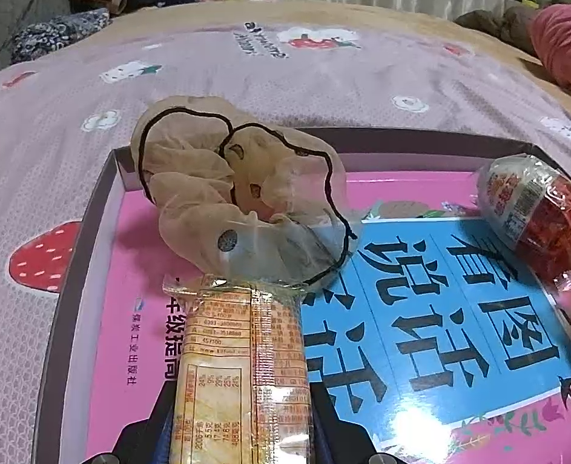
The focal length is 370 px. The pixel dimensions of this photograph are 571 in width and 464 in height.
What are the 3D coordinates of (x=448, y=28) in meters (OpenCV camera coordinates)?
(0.526, -0.664, 0.987)

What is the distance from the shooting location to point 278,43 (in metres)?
0.486

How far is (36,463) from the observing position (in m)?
0.075

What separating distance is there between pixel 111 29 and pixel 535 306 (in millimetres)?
1100

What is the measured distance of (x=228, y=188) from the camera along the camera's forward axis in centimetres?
16.2

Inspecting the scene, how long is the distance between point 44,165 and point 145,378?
0.198 meters

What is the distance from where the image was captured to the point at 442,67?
0.448 m

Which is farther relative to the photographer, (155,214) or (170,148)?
(155,214)

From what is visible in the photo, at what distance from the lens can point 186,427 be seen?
3.38 inches

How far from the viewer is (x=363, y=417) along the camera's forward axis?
0.118 m

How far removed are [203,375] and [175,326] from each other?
5.0cm

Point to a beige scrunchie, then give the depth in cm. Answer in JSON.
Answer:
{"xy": [241, 201], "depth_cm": 16.4}

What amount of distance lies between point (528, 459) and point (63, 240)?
244mm

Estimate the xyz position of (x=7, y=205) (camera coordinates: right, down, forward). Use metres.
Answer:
(-0.182, -0.026, 0.200)

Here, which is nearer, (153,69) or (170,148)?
(170,148)

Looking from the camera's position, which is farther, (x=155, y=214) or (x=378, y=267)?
(x=155, y=214)

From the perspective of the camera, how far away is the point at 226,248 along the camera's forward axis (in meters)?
0.144

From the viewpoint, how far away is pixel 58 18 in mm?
879

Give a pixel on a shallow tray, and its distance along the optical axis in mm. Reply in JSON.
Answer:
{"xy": [71, 304], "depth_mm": 124}
